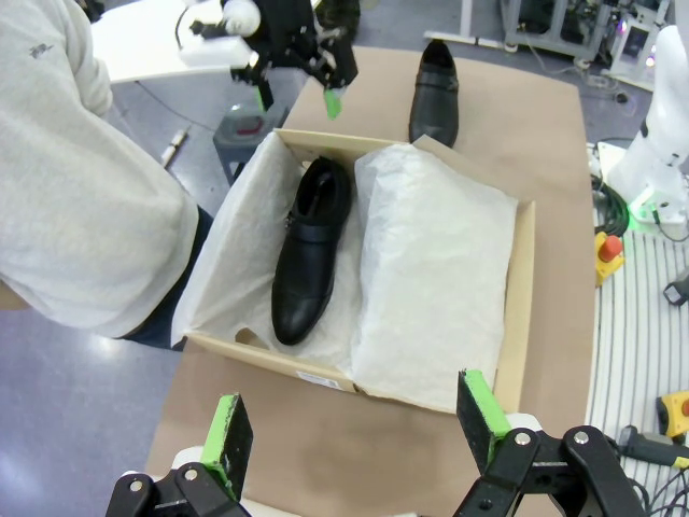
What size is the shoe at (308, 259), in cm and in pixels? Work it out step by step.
True size ≈ 27.5 cm
Endpoints: (289, 344), (331, 159)
Size in the image = √((331 - 289)² + (344 - 159)²) = 190 px
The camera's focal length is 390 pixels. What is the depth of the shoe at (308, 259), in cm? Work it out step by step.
Distance = focal length × true size / size in the image = 390 × 27.5 / 190 = 56.4 cm
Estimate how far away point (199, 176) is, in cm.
189.7
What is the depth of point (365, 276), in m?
0.457
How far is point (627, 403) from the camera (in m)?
0.549
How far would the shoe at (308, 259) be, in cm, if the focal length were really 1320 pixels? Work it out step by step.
Distance = focal length × true size / size in the image = 1320 × 27.5 / 190 = 191.1 cm
